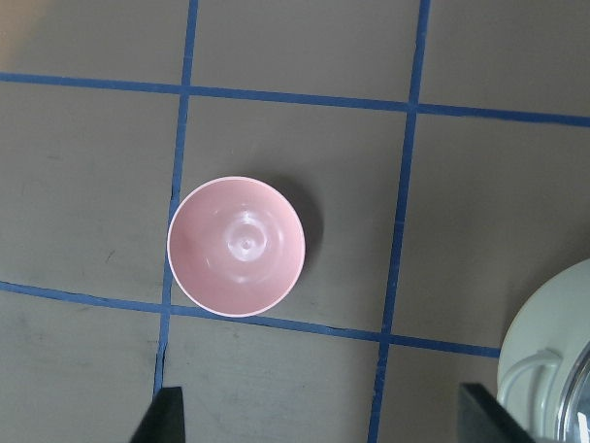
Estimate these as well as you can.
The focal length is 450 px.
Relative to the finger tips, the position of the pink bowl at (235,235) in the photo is higher.
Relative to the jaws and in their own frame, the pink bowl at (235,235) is 6.2 centimeters to the left, 2.3 centimeters up and 31.8 centimeters forward.
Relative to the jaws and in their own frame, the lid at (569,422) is 19.5 centimeters to the right, 9.5 centimeters down and 15.3 centimeters forward.
